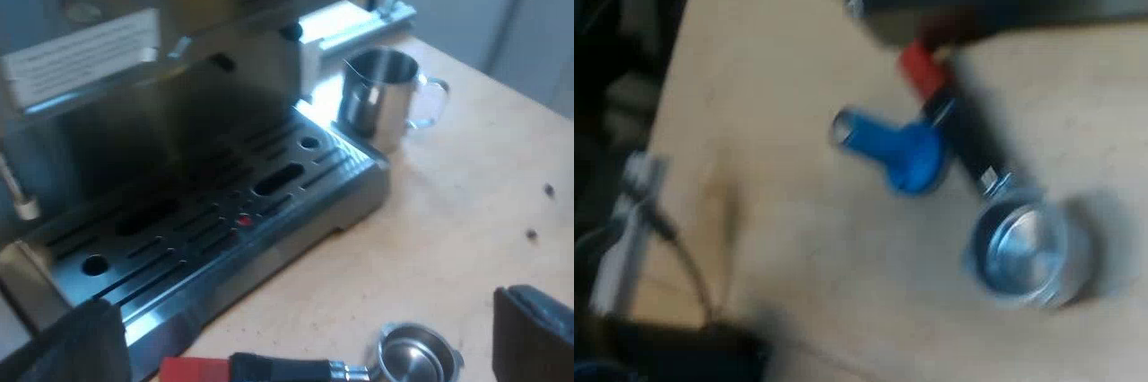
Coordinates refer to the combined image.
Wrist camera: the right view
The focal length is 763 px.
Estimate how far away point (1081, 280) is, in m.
0.386
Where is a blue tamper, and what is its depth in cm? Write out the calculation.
Location: (894, 149)
Opposite edges: (833, 143), (946, 163)
Apparent size = √((946 − 833)² + (163 − 143)²) = 115 px
Actual size ≈ 7.3 cm
Distance from the camera = focal length × actual size / apparent size = 763 × 7.3 / 115 = 48.4 cm
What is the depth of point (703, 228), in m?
0.687
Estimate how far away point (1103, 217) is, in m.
0.399
